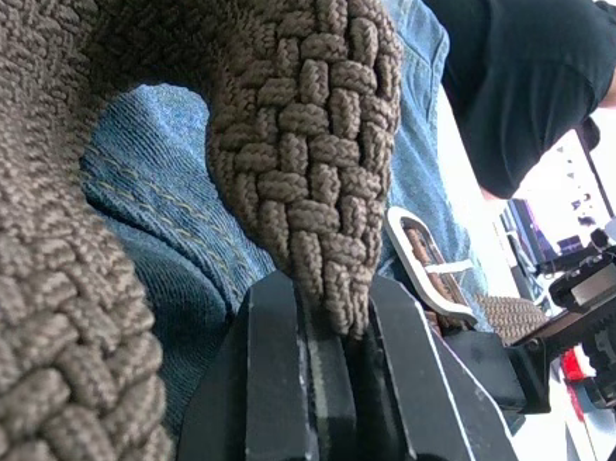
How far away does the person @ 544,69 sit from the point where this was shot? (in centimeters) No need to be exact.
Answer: It's roughly 93 cm from the lens.
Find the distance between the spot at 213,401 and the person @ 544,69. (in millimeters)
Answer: I'd say 994 mm.
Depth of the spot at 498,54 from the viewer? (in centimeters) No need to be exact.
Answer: The spot at 498,54 sits about 93 cm away.
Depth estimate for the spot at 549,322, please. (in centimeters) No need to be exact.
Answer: Close to 20 cm.
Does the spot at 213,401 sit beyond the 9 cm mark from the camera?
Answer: No.
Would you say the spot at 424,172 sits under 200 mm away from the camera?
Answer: No.
